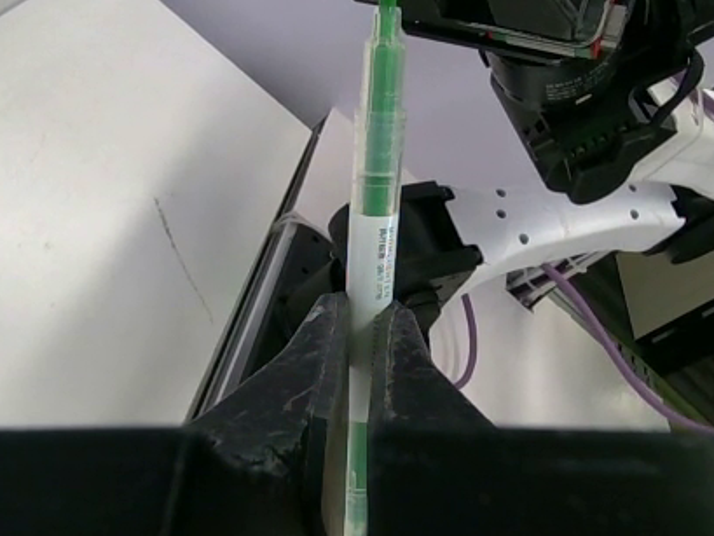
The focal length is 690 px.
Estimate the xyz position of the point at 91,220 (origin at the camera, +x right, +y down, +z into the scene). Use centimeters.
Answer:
(-16.6, -3.0, 43.8)

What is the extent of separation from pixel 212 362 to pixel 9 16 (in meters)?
0.281

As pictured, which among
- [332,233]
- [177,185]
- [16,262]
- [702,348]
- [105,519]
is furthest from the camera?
[702,348]

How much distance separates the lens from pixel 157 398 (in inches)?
15.88

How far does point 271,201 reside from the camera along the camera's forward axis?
572 millimetres

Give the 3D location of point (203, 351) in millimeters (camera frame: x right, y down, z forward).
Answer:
(-97, 53, 444)

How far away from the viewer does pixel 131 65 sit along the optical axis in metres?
0.542

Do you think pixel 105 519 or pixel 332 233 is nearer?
pixel 105 519

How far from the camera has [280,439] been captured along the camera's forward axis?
0.077 metres

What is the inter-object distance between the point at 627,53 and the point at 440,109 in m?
0.411

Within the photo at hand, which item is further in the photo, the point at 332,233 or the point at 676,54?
the point at 332,233

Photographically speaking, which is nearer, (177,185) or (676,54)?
(676,54)

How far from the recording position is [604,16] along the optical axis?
17.2cm

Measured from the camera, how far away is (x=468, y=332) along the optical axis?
666 mm

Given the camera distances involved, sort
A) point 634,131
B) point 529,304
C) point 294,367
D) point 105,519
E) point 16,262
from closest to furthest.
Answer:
point 105,519
point 294,367
point 634,131
point 16,262
point 529,304

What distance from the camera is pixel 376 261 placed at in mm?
134

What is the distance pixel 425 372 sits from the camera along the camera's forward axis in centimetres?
10.2

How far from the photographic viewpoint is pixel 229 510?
0.048m

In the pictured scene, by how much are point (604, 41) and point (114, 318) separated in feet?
1.063

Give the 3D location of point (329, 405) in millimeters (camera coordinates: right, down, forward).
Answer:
(-4, 18, 90)

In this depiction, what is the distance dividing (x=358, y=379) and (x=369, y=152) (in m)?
0.041

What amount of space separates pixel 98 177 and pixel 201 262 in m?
0.088

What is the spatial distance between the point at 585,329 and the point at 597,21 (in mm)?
753
